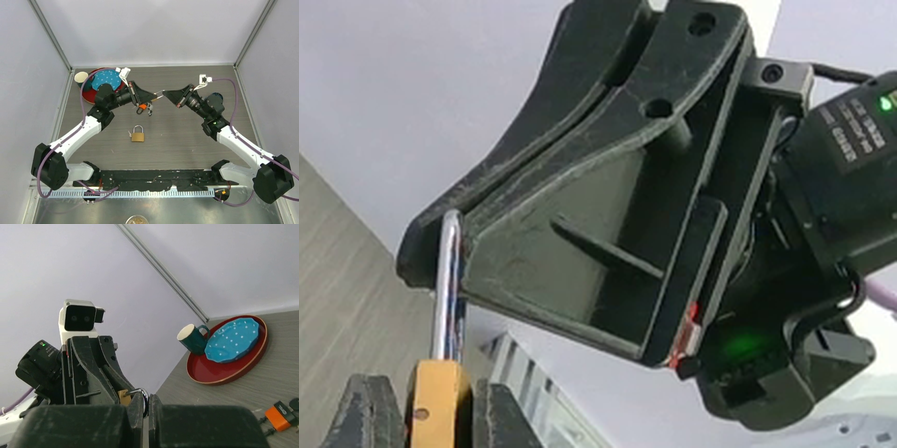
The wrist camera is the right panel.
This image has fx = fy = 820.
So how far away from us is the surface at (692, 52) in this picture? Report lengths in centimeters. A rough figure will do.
23cm
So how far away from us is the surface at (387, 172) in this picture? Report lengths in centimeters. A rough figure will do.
77cm
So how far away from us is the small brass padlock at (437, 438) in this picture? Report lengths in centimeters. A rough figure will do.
12cm
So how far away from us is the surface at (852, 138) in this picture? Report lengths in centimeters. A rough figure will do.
30cm
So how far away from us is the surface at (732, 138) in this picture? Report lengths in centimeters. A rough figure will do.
24cm
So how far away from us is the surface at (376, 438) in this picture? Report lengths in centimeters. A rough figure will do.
11cm
